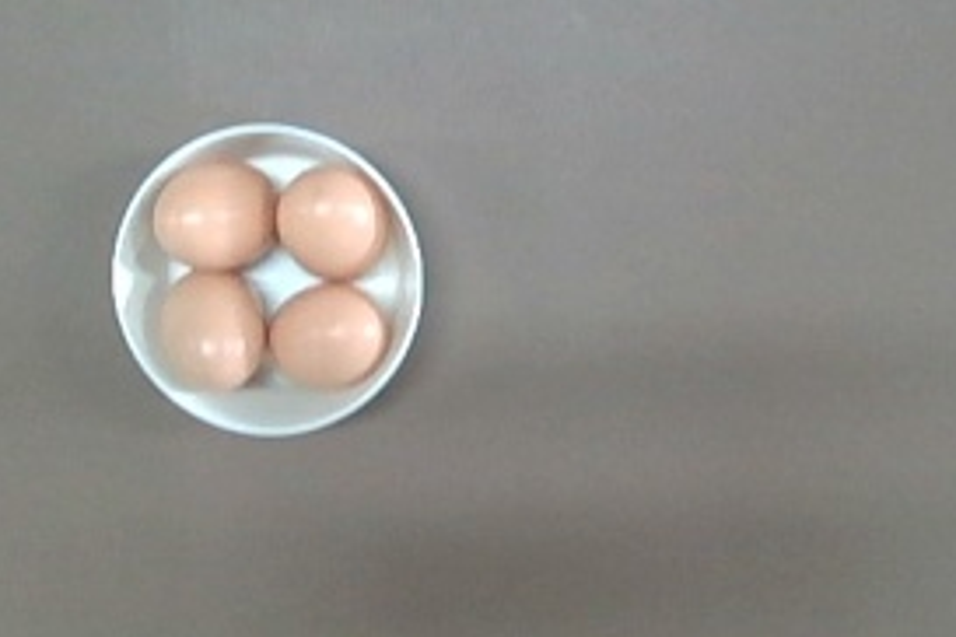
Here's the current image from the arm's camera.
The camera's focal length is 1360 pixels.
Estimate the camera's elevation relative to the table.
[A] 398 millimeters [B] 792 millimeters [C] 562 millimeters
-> [C]
